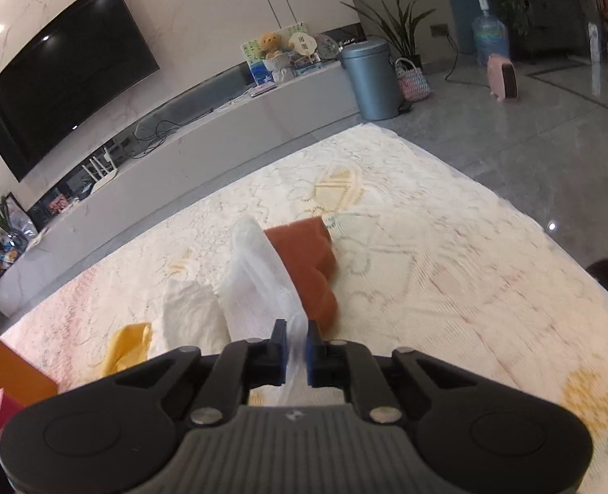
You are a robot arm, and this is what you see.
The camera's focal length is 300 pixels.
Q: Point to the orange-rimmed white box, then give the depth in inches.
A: Orange-rimmed white box not visible.
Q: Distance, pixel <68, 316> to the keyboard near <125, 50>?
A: Not in view.
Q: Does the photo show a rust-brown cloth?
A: Yep.
